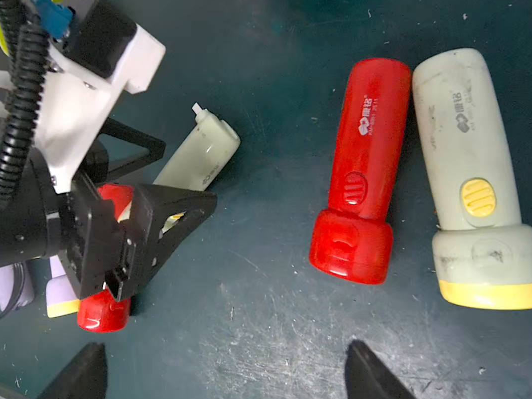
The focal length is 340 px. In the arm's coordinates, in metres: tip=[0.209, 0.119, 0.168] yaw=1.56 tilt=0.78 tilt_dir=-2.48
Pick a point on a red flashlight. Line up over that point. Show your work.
Red flashlight: pixel (359, 173)
Going straight down, the gripper lands at: (344, 276)
Offset right in the image ≈ 0.018 m
Offset up in the image ≈ 0.060 m
Image right, in the arm's axes = (cos(yaw), sin(yaw)) = (cos(1.56), sin(1.56)) = (0.011, 1.000)
Image up, in the arm's axes = (-sin(yaw), cos(yaw)) = (-1.000, 0.011)
Move = offset right · image right + offset up · image up = 0.018 · (0.011, 1.000) + 0.060 · (-1.000, 0.011) = (-0.060, 0.019) m
Goal = tip + move = (0.209, 0.119) + (-0.060, 0.019) = (0.149, 0.138) m
Length of the move = √((-0.060)² + 0.019²) = 0.063 m
Lined up already (within 0.02 m)? 0.063 ≥ 0.02, so no
